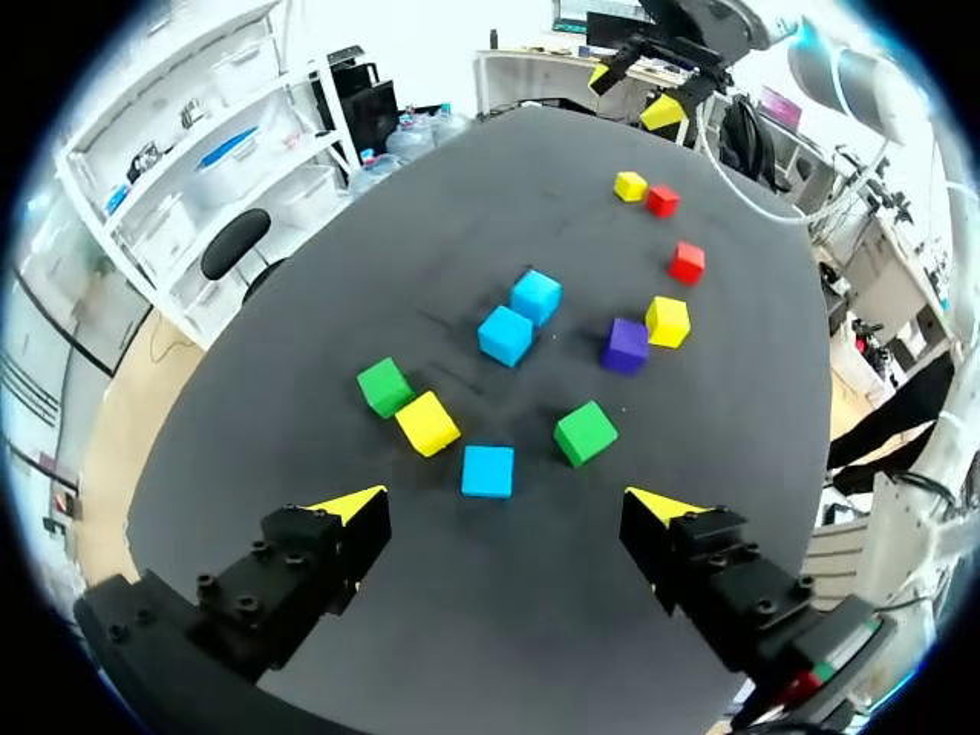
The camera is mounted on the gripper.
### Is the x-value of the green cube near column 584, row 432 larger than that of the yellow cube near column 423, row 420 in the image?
yes

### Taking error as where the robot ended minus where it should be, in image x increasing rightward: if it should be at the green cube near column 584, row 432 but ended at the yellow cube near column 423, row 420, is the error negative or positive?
negative

